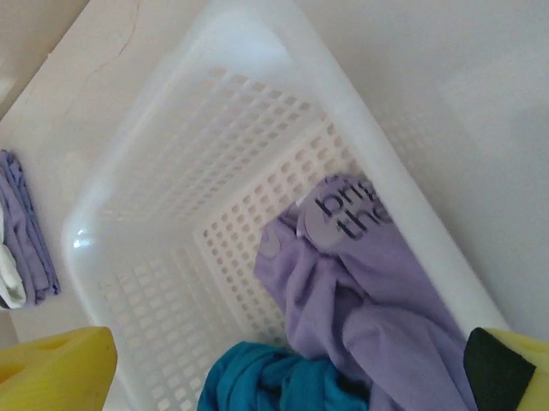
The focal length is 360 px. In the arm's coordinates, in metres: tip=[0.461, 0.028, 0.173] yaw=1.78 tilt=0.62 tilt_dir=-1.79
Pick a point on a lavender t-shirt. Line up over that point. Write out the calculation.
Lavender t-shirt: at (379, 309)
Going straight down, the gripper lands at: (410, 241)
Gap right in the image ≈ -0.008 m
Gap up in the image ≈ -0.033 m
Image right, in the arm's axes = (cos(yaw), sin(yaw)) = (cos(1.78), sin(1.78)) = (-0.208, 0.978)
Image up, in the arm's axes = (-sin(yaw), cos(yaw)) = (-0.978, -0.208)
Move = gap right × image right + gap up × image up = -0.008 × (-0.208, 0.978) + (-0.033) × (-0.978, -0.208) = (0.034, -0.001) m
Target = tip + move = (0.461, 0.028) + (0.034, -0.001) = (0.495, 0.027) m
Length of the move = √(0.034² + (-0.001)²) = 0.034 m
Lined up already (within 0.02 m)? 0.034 ≥ 0.02, so no
